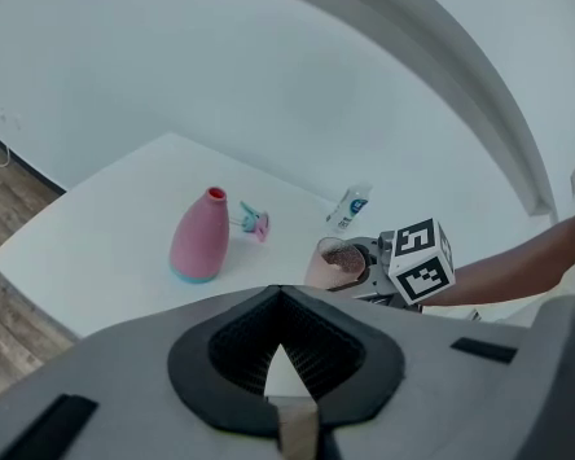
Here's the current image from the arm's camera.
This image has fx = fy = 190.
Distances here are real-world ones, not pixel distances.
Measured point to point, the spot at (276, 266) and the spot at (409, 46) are 79.6 cm apart.
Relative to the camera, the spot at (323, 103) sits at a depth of 55.3 cm.
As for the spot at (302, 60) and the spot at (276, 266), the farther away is the spot at (302, 60).
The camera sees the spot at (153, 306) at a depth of 23.3 cm.
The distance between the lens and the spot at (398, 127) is 59.9 cm.
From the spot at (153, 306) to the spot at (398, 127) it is 83.8 cm.
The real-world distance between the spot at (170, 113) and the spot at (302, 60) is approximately 50.4 cm.
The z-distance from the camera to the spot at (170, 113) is 55.8 cm.
